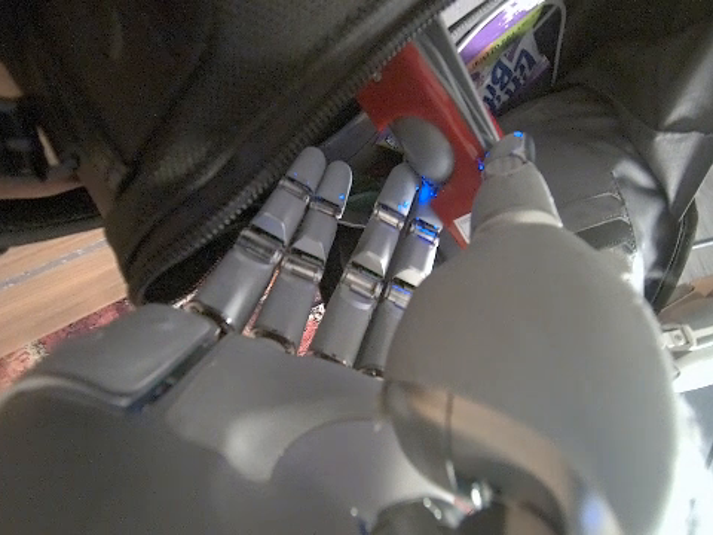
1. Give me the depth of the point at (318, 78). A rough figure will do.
3in
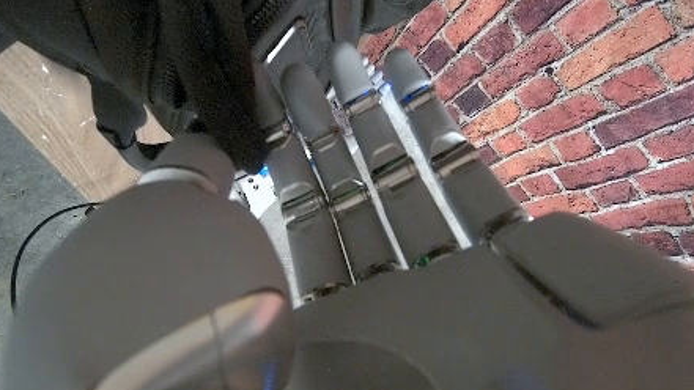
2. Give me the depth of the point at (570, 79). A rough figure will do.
28in
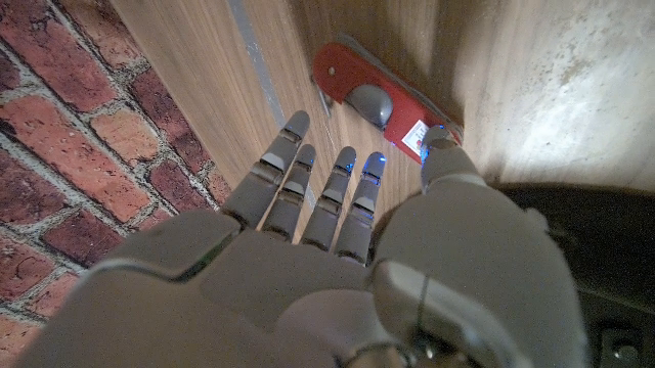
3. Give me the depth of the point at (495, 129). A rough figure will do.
6in
